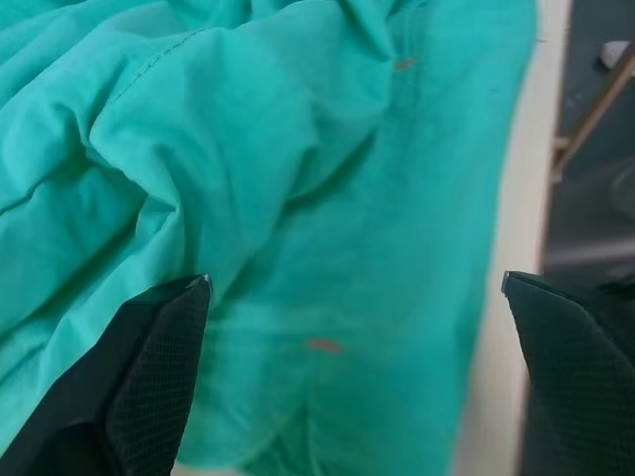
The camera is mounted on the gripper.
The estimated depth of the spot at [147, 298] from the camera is 3.2 in.
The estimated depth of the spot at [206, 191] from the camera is 3.9 in.
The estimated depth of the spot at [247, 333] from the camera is 4.9 in.
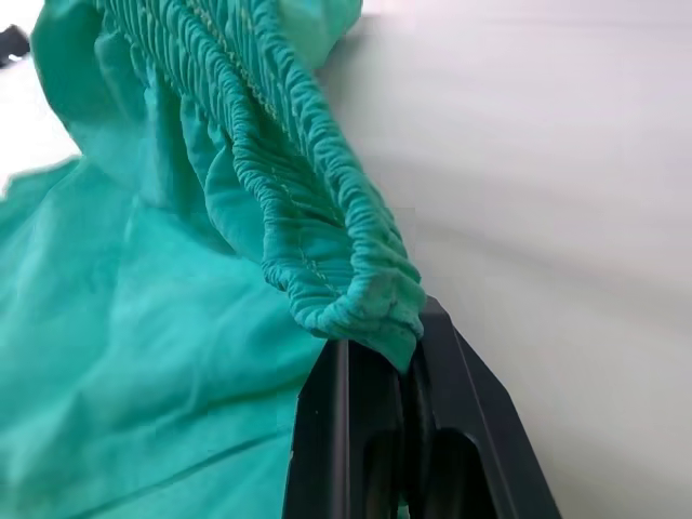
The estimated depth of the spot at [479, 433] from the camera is 2.3 in.
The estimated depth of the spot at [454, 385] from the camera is 2.5 in.
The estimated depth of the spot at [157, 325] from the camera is 5.7 in.
